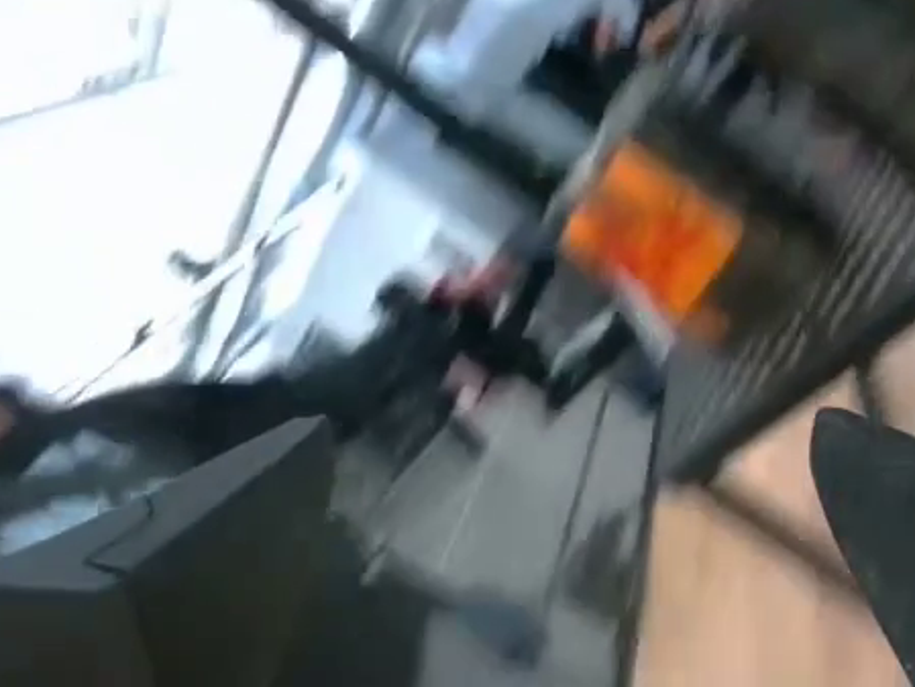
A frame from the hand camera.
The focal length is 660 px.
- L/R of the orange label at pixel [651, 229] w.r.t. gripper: right
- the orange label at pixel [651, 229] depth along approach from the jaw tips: 5 in
